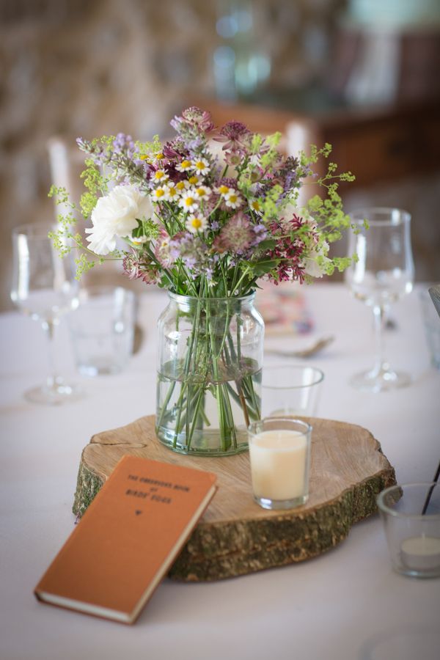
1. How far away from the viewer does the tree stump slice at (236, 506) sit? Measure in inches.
41.2 inches
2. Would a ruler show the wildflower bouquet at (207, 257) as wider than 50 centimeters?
No
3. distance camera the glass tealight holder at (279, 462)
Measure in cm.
102.3 centimeters
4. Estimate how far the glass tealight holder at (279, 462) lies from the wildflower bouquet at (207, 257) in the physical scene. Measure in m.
0.184 meters
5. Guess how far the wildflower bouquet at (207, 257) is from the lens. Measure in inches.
41.1 inches
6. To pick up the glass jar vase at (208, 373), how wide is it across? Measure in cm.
9.3 centimeters
